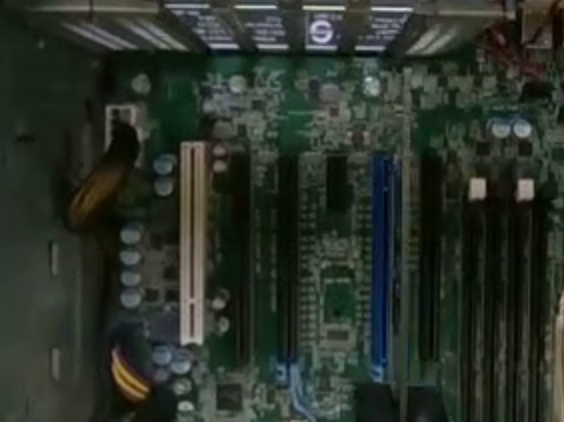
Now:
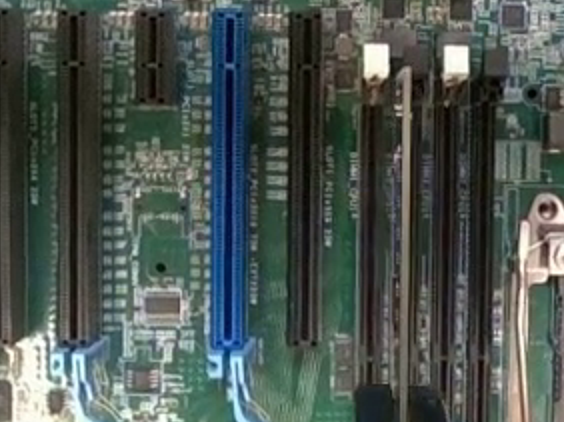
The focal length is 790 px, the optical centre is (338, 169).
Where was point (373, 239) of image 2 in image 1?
[470, 293]
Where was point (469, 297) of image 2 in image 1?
[530, 330]
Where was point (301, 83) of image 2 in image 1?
[427, 196]
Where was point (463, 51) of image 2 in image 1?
[530, 183]
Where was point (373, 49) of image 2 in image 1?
[475, 181]
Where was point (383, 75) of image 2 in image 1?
[481, 197]
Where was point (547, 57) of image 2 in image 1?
out of view
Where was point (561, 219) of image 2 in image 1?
out of view
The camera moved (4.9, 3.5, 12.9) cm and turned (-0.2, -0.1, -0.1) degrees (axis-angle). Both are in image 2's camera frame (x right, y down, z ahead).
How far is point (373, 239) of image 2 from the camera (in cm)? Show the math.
Match in image 1: (470, 293)
Lens distortion: small
With the camera's turn undone = (470, 293) rotated by (0.2, 0.1, 0.1) degrees = (471, 290)
Shift in x = 471 - 373 = 98 px
Pixels from centre = 471 - 338 = 133 px
Depth = (focal length · move right - pixels from centre · move ahead) / shift = (790 · 4.9 - 133 · 12.9) / 98 = (3871 - 1715.7) / 98 = 2155.3 / 98 = 22.0 cm
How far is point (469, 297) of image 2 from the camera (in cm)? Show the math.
Match in image 1: (530, 330)
Lens distortion: small
With the camera's turn undone = (530, 330) rotated by (0.2, 0.1, 0.1) degrees = (531, 328)
Shift in x = 531 - 469 = 62 px
Pixels from centre = 531 - 338 = 193 px
Depth = (focal length · move right - pixels from centre · move ahead) / shift = (790 · 4.9 - 193 · 12.9) / 62 = (3871 - 2489.7) / 62 = 1381.3 / 62 = 22.3 cm
